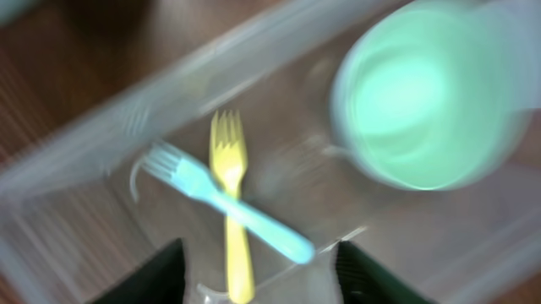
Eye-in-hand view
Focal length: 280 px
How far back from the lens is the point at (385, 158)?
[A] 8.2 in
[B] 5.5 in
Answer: [A]
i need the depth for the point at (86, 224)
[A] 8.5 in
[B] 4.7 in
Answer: [A]
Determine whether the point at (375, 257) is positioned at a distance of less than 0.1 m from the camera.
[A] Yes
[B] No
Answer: [B]
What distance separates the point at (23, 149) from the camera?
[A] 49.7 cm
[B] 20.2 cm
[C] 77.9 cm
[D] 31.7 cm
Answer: [B]
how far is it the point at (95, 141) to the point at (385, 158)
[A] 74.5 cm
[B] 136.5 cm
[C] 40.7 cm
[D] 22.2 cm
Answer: [D]
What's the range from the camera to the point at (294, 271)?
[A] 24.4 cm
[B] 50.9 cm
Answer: [A]
